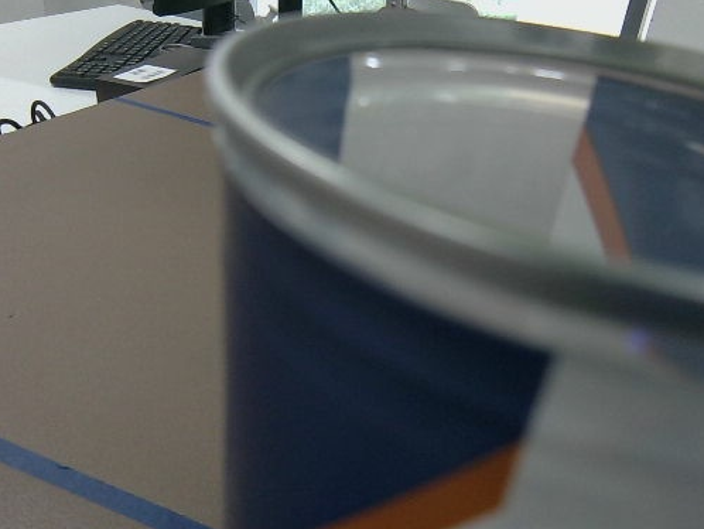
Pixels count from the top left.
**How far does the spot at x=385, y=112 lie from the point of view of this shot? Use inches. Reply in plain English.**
The camera is separated from the spot at x=385, y=112 by 6.3 in.

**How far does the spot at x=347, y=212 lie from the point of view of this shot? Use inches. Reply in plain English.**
The camera is separated from the spot at x=347, y=212 by 3.9 in.

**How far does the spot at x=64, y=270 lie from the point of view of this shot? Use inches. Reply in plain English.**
The camera is separated from the spot at x=64, y=270 by 16.4 in.

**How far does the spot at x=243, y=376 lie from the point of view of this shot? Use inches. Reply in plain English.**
The camera is separated from the spot at x=243, y=376 by 4.5 in.

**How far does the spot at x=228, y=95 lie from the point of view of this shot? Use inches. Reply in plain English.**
The camera is separated from the spot at x=228, y=95 by 5.4 in.

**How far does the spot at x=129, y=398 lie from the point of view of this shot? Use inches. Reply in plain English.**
The camera is separated from the spot at x=129, y=398 by 12.8 in.

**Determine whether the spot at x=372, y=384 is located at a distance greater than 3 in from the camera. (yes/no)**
yes

